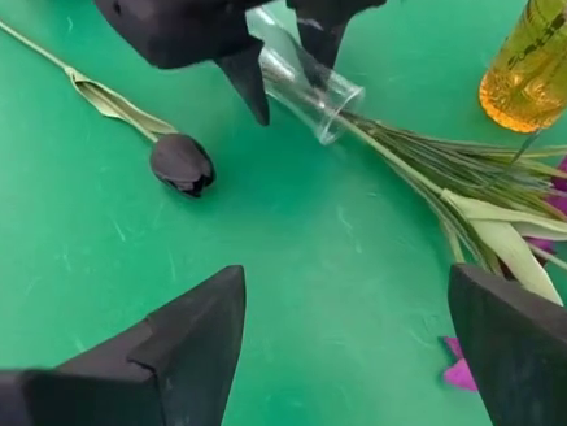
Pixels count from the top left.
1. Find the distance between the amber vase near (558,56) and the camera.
Estimated at 24.7 cm.
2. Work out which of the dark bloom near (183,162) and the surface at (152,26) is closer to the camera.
Looks like the surface at (152,26).
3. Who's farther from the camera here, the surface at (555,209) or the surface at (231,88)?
the surface at (231,88)
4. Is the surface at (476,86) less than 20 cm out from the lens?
no
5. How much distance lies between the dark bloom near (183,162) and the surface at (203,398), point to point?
I'd say 21.3 cm.
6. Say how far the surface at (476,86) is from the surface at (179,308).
Roughly 32.7 cm in a straight line.
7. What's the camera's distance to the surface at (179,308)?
The depth is 8.0 cm.
